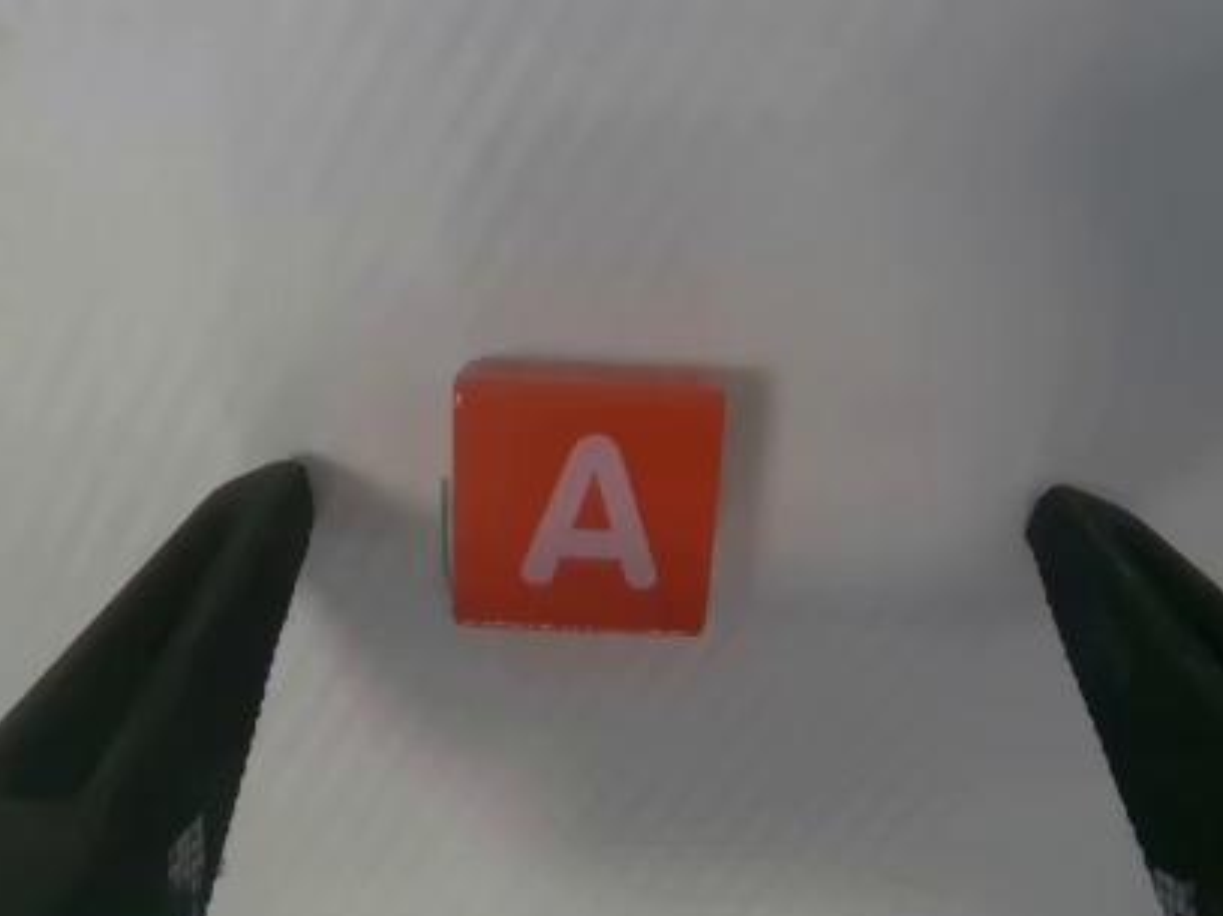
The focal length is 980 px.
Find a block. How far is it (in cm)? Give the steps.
Location: (584, 436)
Opposite edges: (451, 491), (716, 501)
Span in pixels = √((716 − 451)² + (501 − 491)²) = 265 px
True span ≈ 3.0 cm
Distance = focal length × true span / span in pixels = 980 × 3.0 / 265 = 11.1 cm
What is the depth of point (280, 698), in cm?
13.6
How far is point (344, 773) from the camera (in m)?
0.140
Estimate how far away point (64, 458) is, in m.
0.124
